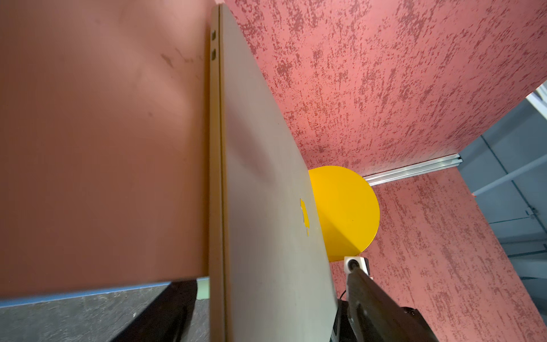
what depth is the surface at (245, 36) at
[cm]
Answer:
That's 25.6 cm.
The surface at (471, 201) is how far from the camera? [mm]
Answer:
685 mm, roughly.
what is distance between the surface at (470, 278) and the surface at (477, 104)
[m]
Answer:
The distance is about 0.531 m.
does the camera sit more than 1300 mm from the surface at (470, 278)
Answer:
nope
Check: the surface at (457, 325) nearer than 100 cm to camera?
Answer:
yep
